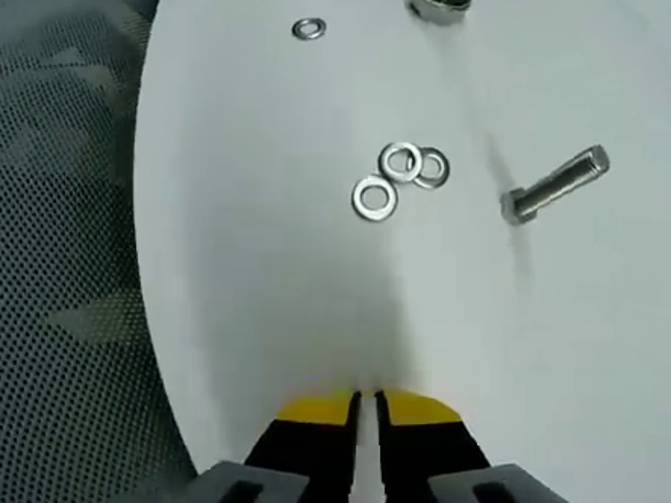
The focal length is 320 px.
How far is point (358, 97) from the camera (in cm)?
14.3
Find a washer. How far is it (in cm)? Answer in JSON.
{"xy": [373, 182], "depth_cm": 13.7}
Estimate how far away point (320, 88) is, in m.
0.144
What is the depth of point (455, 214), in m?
0.134
